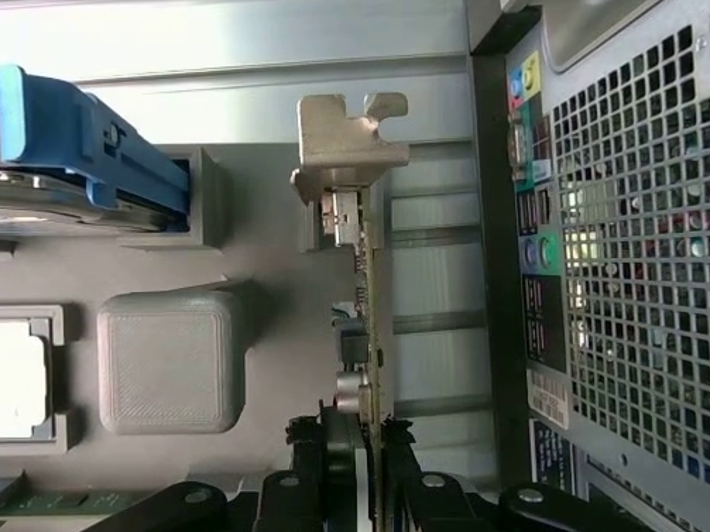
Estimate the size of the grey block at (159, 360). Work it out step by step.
Actual size ≈ 2.9 cm
Edge pixels: (98, 363), (242, 358)
Size in pixels = √((242 − 98)² + (363 − 358)²) = 144 px
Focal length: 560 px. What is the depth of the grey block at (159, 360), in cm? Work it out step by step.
Depth = focal length × actual size / size in pixels = 560 × 2.9 / 144 = 11.3 cm
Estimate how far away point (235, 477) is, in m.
0.250
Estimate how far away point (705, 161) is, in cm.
12.6
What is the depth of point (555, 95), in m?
0.197
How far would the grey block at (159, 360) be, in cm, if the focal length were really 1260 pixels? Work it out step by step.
Depth = focal length × actual size / size in pixels = 1260 × 2.9 / 144 = 25.4 cm
